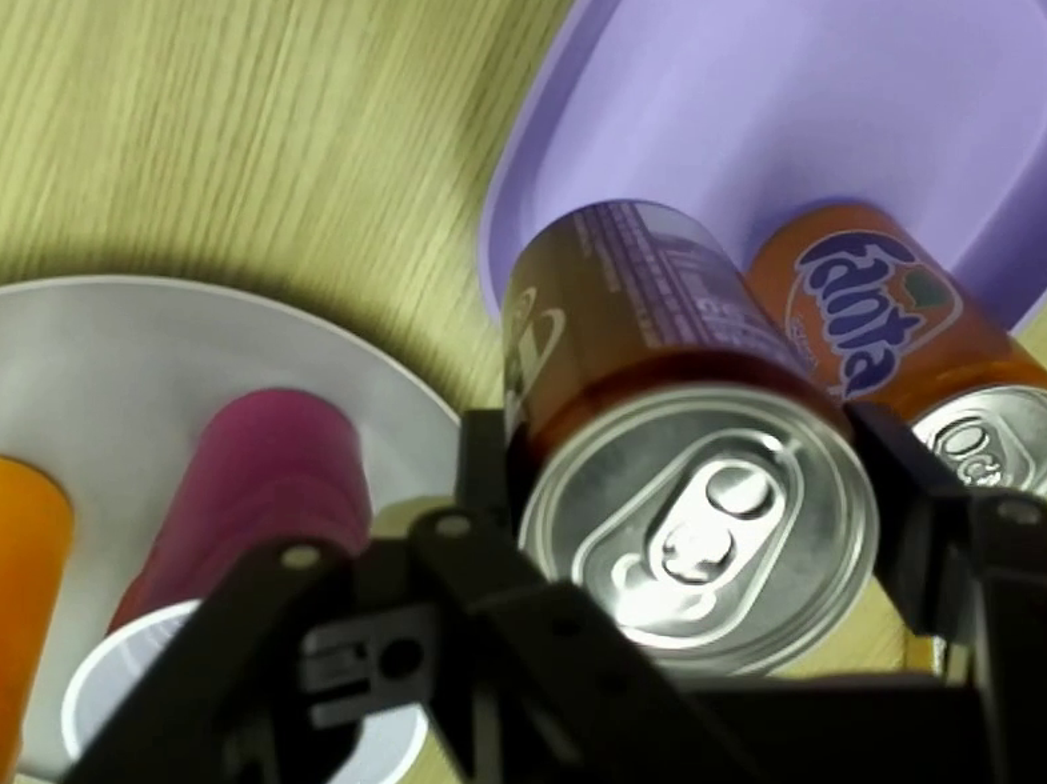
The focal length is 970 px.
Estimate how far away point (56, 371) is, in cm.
32.7
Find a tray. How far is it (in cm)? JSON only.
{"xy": [835, 47], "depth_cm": 29.4}
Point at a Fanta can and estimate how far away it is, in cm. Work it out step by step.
Pixel: (874, 302)
Edge pixels: (781, 227), (1045, 490)
Span in pixels = sqrt((1045 - 781)^2 + (490 - 227)^2) = 373 px
Actual span ≈ 11.1 cm
Depth = focal length * actual span / span in pixels = 970 * 11.1 / 373 = 28.9 cm
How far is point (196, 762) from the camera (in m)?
0.084
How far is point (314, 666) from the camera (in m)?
0.110
